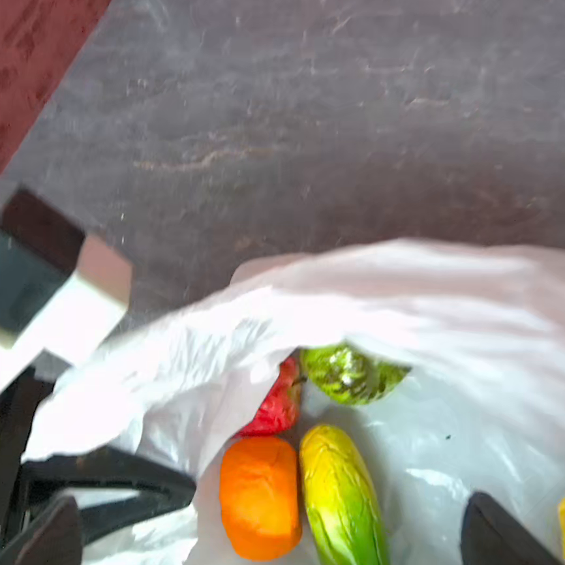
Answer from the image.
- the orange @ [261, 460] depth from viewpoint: 305 mm
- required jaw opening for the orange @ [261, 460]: 53 mm
